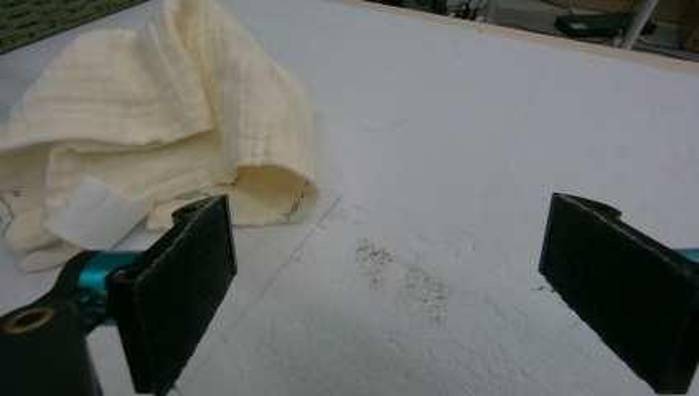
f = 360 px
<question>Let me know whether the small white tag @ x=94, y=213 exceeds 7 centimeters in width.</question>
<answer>no</answer>
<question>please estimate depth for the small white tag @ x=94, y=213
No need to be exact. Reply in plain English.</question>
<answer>The camera is 18 centimeters from the small white tag @ x=94, y=213.</answer>
